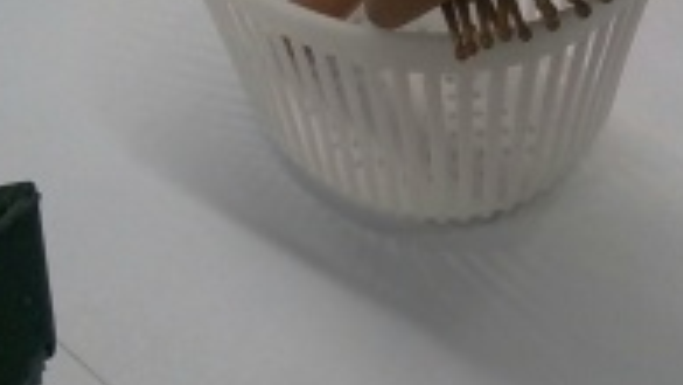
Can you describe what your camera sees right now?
A white slotted plastic basket sits on a plain pale surface, with its top cut off by the upper edge of the view. Brown items, some with rounded tips, show at its rim, and it casts a soft striped shadow. Part of a dark green object is visible at the left edge.
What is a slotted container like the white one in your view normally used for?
It is normally used for holding and storing small items.
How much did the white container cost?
I can't tell what it cost, since nothing in the photo shows its price.
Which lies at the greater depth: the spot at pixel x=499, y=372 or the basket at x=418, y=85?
spot at pixel x=499, y=372
